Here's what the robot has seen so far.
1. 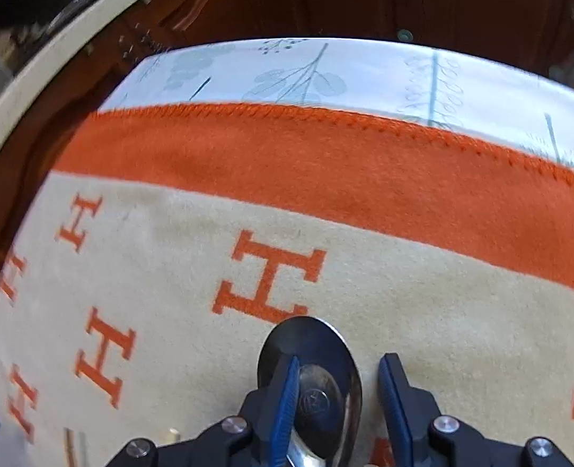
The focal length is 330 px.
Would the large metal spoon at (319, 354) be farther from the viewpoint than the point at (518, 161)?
No.
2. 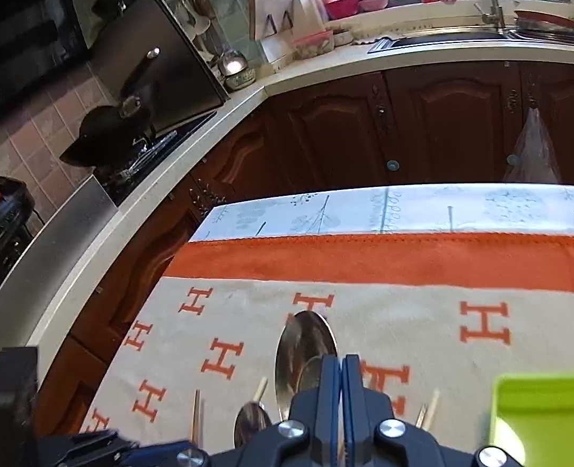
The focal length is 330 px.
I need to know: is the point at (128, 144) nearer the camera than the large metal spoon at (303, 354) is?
No.
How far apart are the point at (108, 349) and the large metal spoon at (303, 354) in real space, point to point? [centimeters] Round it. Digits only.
49
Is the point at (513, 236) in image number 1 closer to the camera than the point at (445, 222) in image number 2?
Yes.
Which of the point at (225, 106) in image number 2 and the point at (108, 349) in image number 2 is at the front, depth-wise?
point at (108, 349) in image number 2
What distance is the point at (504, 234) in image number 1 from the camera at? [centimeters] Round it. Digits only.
13
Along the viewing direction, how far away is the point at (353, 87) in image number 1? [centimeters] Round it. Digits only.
21
